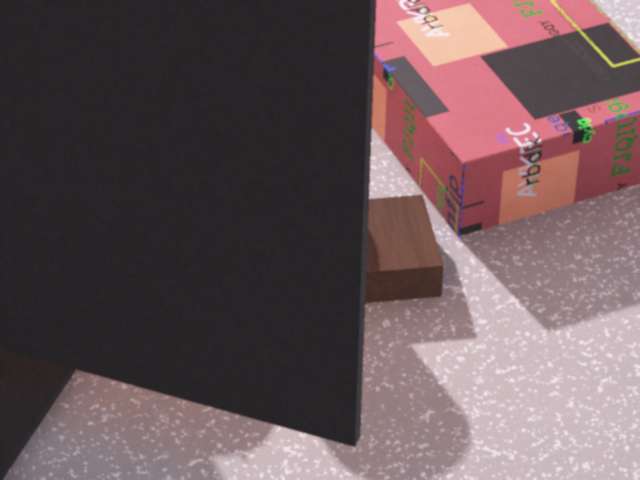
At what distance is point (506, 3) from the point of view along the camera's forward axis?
153.8 cm

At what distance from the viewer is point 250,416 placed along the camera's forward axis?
4.000ft

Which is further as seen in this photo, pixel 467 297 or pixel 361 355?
pixel 467 297

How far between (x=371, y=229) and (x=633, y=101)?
18.6cm

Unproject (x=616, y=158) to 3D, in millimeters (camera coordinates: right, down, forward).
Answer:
(184, -50, 1465)

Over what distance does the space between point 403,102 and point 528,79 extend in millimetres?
80

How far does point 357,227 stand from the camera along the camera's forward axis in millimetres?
1112

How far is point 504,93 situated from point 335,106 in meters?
0.406

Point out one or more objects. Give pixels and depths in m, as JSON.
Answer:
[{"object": "block", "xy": [401, 251], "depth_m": 1.398}]

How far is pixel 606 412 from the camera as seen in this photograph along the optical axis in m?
1.331

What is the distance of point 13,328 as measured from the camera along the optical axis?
1244 mm

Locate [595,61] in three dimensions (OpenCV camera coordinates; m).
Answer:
(0.174, -0.112, 1.490)

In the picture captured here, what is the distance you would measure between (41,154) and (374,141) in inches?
15.74

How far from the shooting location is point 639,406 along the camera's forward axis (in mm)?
1335

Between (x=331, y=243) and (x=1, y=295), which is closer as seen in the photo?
(x=331, y=243)

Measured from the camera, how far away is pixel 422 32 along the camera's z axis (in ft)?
4.960

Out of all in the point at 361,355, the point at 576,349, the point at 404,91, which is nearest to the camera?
the point at 361,355

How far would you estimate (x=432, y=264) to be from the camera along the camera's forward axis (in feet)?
4.559
